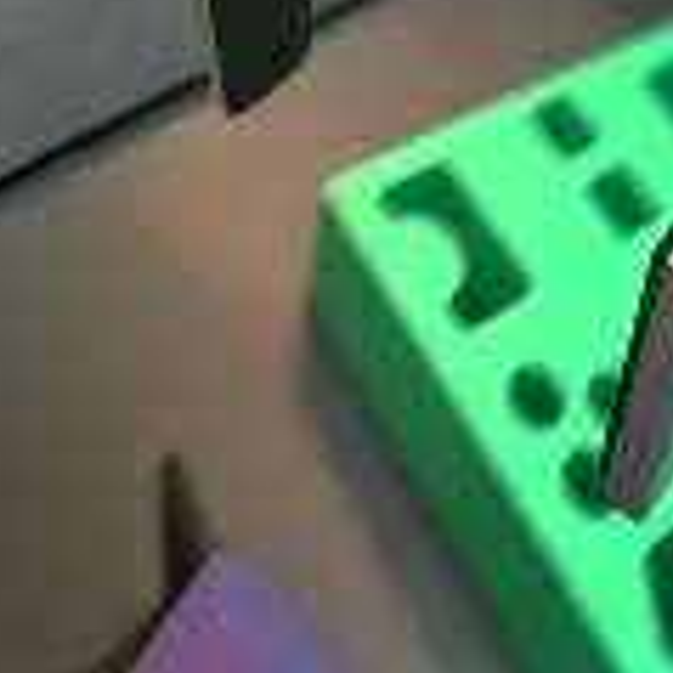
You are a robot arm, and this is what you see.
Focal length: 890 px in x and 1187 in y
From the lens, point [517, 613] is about 31.8 centimeters away.
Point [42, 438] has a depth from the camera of 34.2 centimeters.
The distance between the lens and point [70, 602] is 31.2 centimeters.
